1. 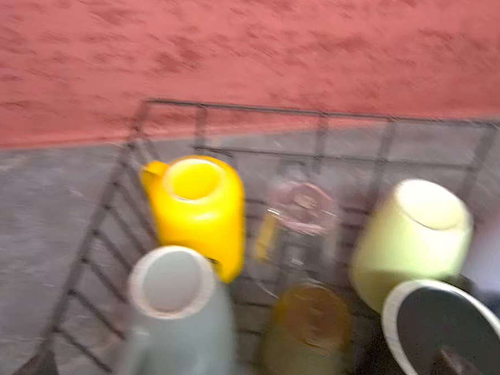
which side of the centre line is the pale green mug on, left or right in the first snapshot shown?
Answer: right
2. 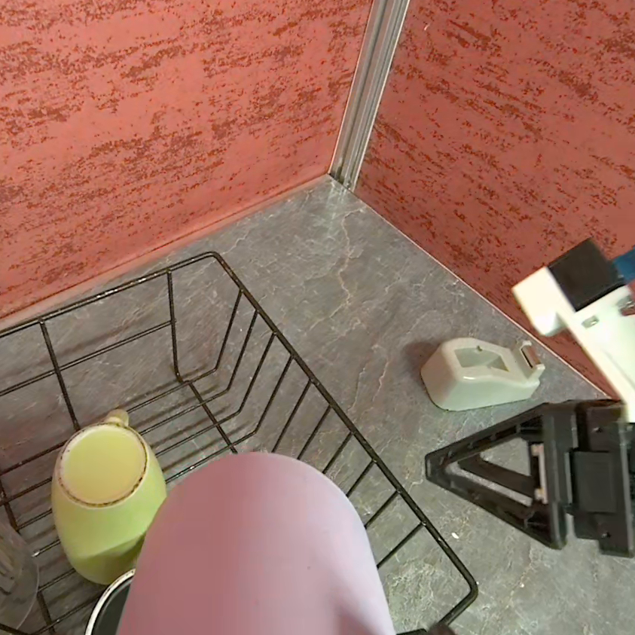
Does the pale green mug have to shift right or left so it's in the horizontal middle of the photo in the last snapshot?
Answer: right
